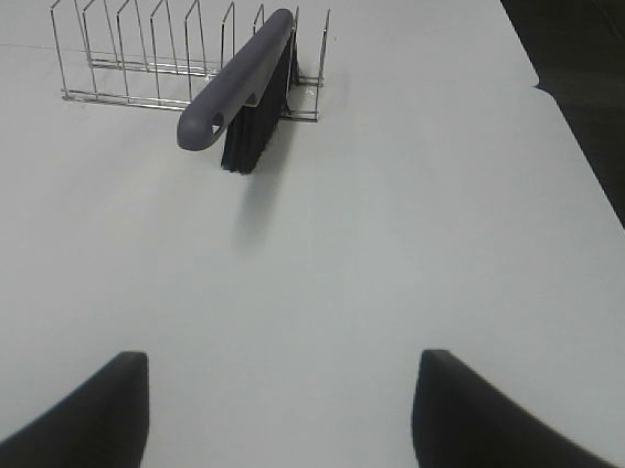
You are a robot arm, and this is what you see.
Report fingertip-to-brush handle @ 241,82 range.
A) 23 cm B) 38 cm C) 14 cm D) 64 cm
B) 38 cm

